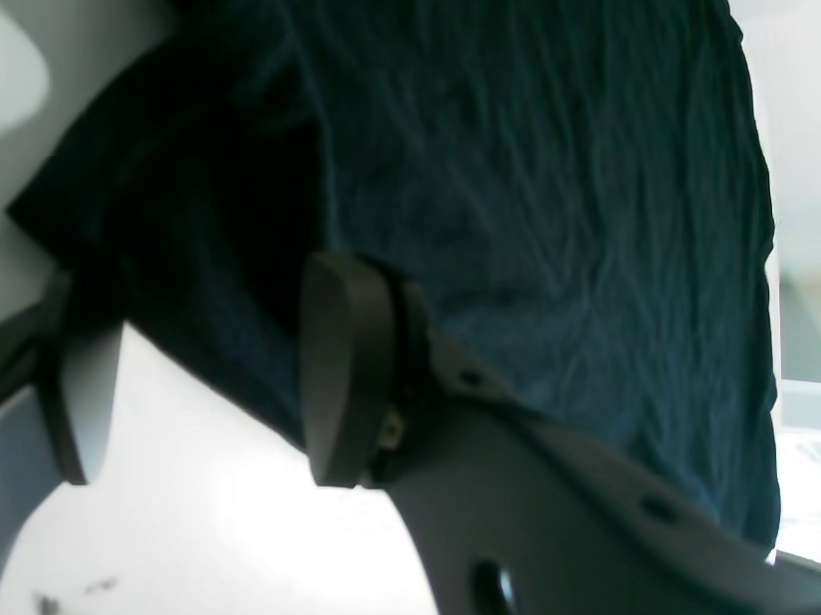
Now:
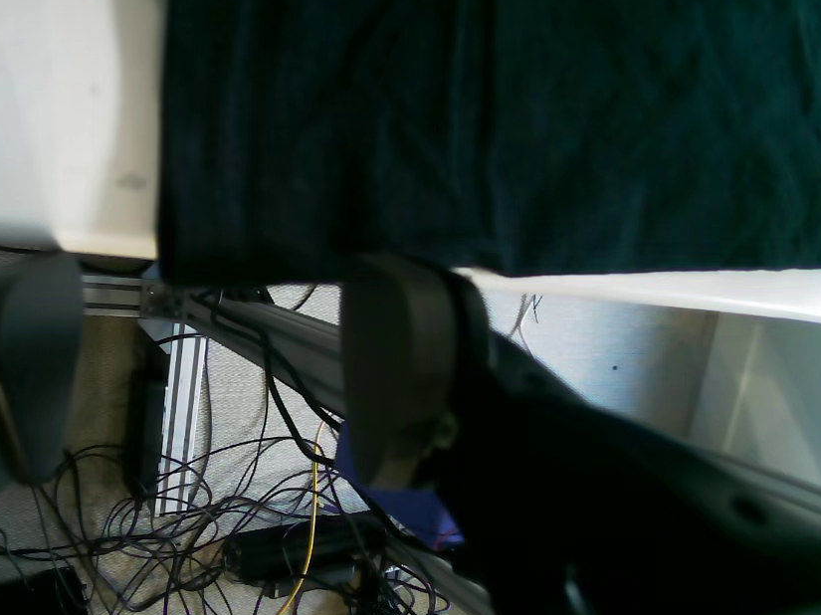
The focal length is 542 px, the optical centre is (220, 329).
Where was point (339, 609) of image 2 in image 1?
out of view
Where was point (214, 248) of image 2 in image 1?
moved
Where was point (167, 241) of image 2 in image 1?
moved
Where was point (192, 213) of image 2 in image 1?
moved
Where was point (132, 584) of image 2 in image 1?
out of view
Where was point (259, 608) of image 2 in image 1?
out of view
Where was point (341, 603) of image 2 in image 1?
out of view
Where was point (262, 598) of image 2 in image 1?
out of view
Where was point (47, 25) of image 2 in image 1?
out of view
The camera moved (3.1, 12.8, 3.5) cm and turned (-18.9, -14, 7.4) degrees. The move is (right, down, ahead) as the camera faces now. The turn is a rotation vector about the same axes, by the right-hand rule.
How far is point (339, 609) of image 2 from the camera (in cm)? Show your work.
Match in image 1: out of view, so can't triangulate
Depth by eye: about 117.5 cm
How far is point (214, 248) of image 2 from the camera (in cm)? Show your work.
Match in image 1: it moved, so can't triangulate
Depth by eye: about 10.8 cm
